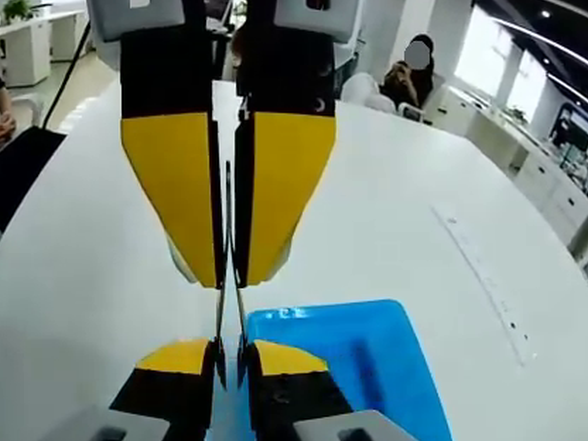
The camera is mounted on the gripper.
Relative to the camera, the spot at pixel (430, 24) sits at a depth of 321 centimeters.
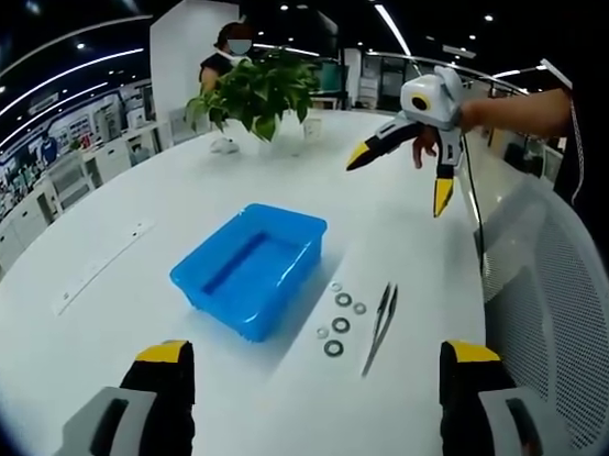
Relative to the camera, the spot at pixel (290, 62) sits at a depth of 55 centimeters.
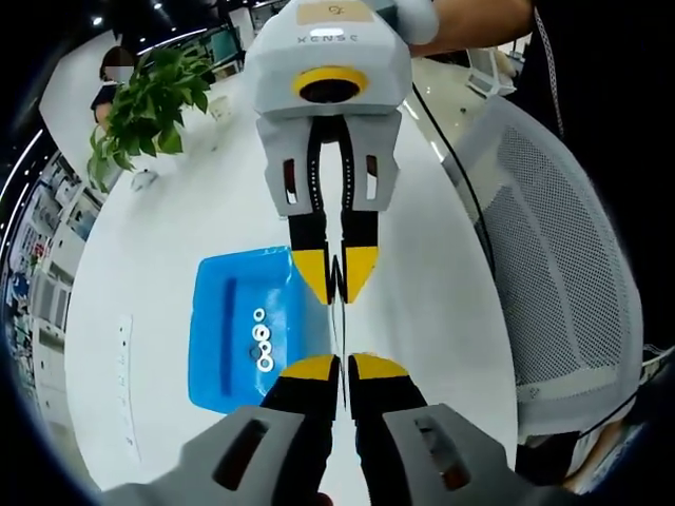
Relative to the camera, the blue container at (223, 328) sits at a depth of 23 centimeters.
